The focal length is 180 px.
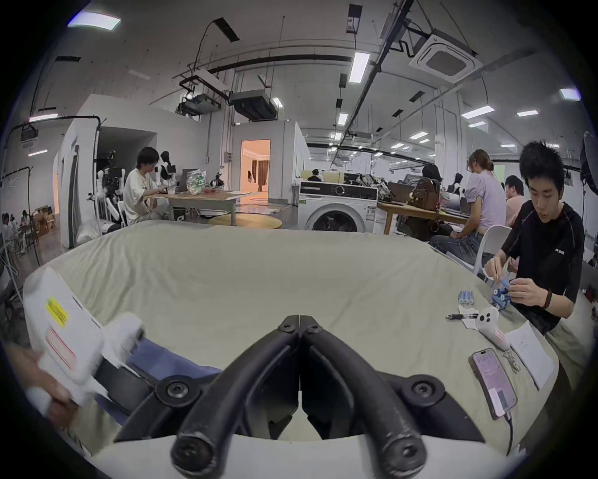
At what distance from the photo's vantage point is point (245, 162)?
20.100 ft

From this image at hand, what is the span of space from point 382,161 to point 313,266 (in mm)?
8030

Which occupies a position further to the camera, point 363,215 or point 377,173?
point 377,173

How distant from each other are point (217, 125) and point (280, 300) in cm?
666.0

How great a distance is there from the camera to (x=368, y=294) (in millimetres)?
414

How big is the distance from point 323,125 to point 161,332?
8333 mm

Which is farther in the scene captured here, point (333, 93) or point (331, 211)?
point (333, 93)

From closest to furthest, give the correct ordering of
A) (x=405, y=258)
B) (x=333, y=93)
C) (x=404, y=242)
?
(x=405, y=258) → (x=404, y=242) → (x=333, y=93)

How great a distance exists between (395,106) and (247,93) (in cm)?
631.7

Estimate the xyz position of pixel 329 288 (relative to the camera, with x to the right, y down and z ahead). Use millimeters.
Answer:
(78, 126, 440)

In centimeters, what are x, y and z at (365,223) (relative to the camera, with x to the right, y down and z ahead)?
(50.4, -12.5, 128.0)

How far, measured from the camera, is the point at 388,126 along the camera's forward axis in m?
6.428

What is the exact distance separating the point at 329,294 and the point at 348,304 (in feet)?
0.176

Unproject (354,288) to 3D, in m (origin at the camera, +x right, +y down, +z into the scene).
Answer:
(0.148, 0.129, 0.443)

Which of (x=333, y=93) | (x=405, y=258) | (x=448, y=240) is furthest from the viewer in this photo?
(x=333, y=93)

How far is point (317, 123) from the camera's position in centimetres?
661.7

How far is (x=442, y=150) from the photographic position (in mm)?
4351

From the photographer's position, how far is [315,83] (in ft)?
17.532

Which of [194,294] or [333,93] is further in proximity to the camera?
[333,93]

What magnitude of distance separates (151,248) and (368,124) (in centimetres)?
883.2

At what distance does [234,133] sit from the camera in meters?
5.506

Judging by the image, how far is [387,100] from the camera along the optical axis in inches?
217.39

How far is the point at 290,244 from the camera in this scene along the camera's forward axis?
0.775 m
